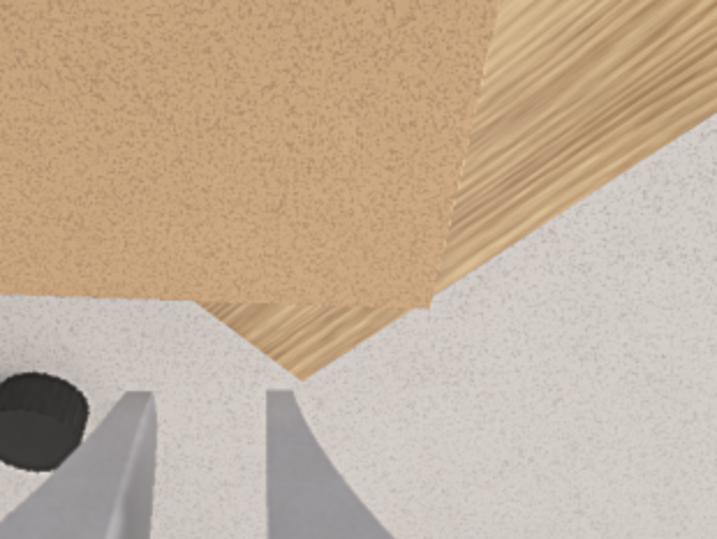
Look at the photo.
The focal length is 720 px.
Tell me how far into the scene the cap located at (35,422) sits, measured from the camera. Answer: approx. 14.6 in
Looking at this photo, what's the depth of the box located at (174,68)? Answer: approx. 10.3 in
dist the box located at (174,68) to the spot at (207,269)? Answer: approx. 3.7 in
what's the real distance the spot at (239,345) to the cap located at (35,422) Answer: approx. 4.7 in
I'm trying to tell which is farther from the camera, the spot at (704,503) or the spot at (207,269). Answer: the spot at (704,503)
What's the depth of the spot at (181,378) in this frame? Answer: approx. 15.7 in
